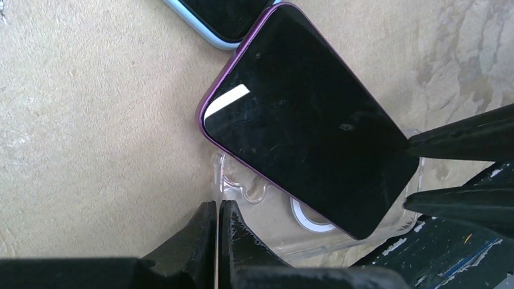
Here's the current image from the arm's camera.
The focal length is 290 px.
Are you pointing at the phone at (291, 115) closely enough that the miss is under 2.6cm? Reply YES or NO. NO.
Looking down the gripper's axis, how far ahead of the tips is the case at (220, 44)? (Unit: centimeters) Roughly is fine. 5
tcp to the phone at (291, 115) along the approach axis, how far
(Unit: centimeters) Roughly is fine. 3
